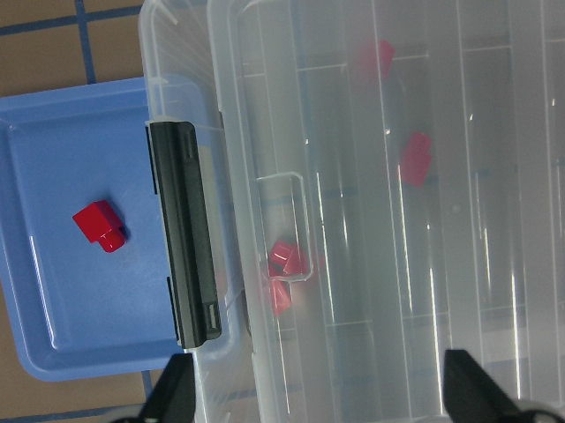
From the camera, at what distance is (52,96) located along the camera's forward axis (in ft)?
1.49

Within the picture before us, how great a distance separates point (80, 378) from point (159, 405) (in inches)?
18.33

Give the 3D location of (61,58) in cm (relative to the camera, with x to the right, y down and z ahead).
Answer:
(-25.8, -17.9, 47.2)

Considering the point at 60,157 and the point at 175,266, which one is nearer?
the point at 175,266

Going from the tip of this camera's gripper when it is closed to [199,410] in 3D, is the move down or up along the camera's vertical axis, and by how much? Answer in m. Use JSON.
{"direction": "down", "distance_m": 0.103}

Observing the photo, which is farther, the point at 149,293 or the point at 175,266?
the point at 149,293

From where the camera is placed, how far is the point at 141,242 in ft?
1.63

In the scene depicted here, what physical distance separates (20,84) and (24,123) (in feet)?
0.15

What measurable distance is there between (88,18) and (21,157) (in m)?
0.18

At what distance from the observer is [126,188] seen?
0.49m

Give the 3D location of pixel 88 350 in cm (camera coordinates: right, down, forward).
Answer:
(-24.5, 17.2, 51.0)

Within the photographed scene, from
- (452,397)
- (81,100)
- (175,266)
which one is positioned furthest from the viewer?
(81,100)

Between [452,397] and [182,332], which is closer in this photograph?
[452,397]

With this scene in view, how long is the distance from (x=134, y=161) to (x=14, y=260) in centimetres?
18.3

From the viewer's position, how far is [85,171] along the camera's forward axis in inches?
19.14

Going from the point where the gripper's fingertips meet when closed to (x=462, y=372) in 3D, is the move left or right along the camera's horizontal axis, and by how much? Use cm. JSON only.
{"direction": "right", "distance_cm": 4.4}

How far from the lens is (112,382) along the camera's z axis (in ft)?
1.70

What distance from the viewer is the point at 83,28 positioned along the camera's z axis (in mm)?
468

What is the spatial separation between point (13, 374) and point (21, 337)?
0.229 feet

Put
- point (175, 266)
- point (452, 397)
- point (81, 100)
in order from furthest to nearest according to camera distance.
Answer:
point (81, 100), point (175, 266), point (452, 397)

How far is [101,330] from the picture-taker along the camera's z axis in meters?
0.51

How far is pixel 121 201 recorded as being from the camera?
0.49m

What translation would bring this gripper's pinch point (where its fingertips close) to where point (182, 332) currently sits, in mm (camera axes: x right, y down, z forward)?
(-93, 37, 163)

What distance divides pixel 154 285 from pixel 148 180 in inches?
5.05

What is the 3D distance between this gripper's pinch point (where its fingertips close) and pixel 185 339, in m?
0.19

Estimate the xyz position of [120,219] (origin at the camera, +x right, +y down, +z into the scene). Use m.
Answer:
(-0.197, 0.008, 0.492)

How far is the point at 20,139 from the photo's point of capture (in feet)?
1.58
